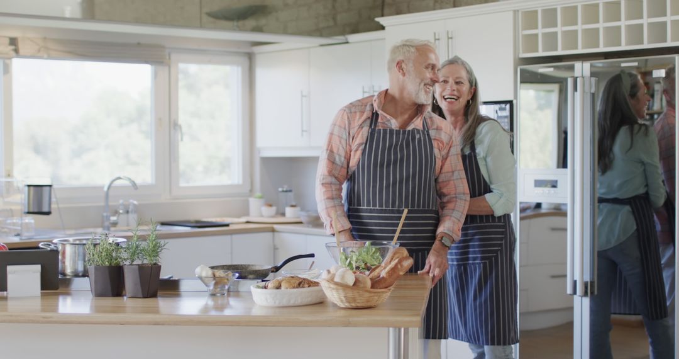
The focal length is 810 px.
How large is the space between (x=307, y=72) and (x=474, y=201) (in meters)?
2.54

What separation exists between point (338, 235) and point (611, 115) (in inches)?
76.4

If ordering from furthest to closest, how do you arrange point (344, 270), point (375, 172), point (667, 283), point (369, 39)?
point (369, 39), point (667, 283), point (375, 172), point (344, 270)

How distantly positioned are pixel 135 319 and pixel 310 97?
11.8 ft

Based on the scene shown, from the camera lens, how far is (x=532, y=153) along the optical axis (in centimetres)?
417

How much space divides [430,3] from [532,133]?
1661 mm

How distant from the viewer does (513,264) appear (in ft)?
10.9

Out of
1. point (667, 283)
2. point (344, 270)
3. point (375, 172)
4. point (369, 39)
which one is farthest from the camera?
point (369, 39)

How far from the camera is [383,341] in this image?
220cm

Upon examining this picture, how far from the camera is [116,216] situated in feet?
16.9

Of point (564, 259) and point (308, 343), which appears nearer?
point (308, 343)

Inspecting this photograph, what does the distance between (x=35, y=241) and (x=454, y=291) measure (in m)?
2.27

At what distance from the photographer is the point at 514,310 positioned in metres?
3.28

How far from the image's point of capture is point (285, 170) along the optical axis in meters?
6.12

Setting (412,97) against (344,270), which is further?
(412,97)

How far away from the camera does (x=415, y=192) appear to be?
2.91 meters

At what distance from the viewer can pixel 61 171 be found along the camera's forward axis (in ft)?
16.9

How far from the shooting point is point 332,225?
2.87 metres

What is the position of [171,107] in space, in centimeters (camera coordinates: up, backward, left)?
(50, -557, 115)

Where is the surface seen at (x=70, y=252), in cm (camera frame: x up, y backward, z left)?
(-24, -260, 86)

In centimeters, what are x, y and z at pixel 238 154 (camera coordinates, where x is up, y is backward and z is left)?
(18, -595, 74)

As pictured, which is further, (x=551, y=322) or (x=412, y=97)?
(x=551, y=322)

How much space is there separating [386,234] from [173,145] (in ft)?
9.95
